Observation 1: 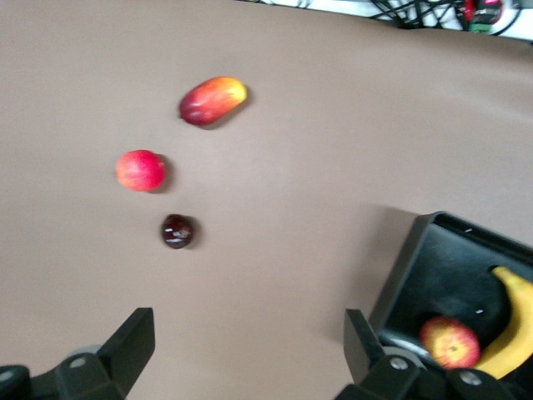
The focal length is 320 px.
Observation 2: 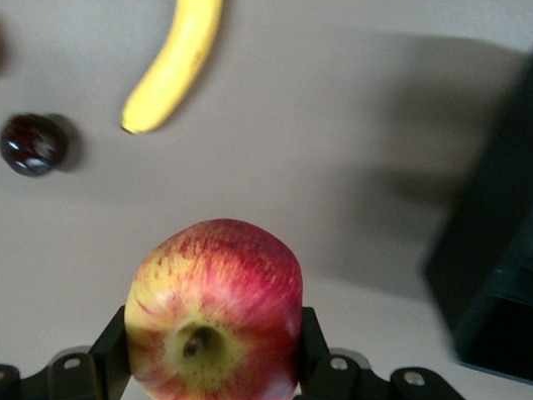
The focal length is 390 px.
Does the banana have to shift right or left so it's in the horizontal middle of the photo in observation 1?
left
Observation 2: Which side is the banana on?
left
